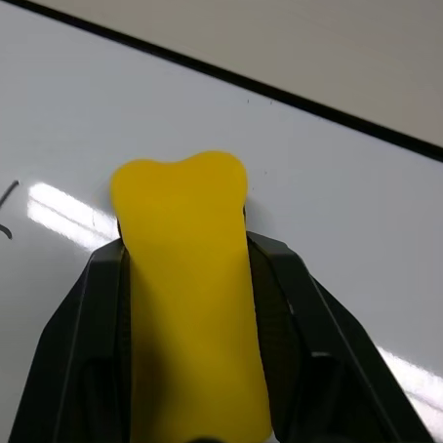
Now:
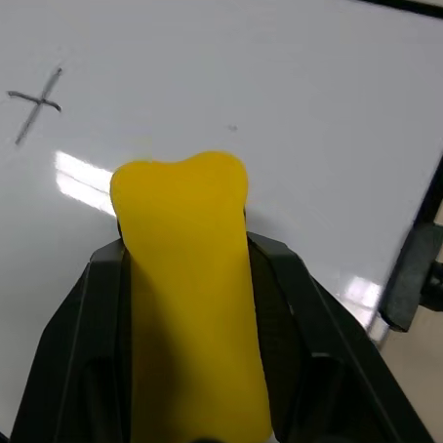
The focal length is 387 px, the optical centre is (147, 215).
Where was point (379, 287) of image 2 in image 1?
out of view
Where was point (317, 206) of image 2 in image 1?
hidden
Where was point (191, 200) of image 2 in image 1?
moved
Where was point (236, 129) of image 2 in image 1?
hidden
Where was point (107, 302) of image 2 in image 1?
on the gripper
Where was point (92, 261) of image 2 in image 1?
on the gripper
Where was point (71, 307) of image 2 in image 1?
on the gripper
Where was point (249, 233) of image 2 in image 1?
on the gripper
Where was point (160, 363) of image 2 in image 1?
moved
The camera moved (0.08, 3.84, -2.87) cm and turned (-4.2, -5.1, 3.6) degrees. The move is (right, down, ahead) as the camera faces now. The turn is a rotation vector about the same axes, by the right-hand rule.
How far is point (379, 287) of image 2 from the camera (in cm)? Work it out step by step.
Match in image 1: out of view, so can't triangulate
Depth ≈ 11.7 cm
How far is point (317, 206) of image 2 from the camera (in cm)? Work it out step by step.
Match in image 1: hidden, so can't triangulate
Depth ≈ 12.6 cm
